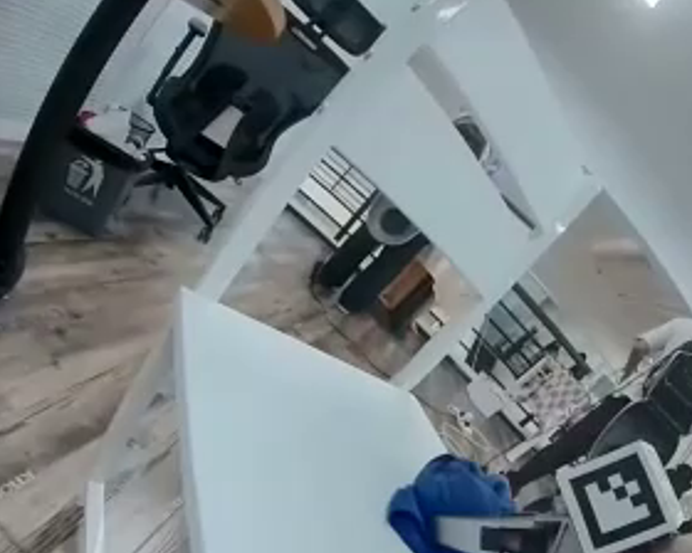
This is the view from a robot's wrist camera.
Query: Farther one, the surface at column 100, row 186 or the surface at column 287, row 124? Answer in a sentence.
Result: I think the surface at column 287, row 124.
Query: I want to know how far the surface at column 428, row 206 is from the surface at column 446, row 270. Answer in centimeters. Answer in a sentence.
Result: It comes to 196.7 cm.
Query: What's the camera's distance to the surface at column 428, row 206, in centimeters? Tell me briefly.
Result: 41.7 cm from the camera.
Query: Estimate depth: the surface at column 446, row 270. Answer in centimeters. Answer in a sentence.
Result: Its depth is about 231.3 cm.
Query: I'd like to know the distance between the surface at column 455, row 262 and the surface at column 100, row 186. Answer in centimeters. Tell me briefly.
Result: Roughly 104.7 cm.
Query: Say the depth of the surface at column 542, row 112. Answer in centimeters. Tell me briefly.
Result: Depth: 41.1 cm.
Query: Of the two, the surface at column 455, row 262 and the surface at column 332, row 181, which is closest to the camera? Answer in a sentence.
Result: The surface at column 455, row 262 is closer.
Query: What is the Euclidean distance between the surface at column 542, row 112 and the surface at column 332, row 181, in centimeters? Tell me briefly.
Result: Looks like 333.2 cm.
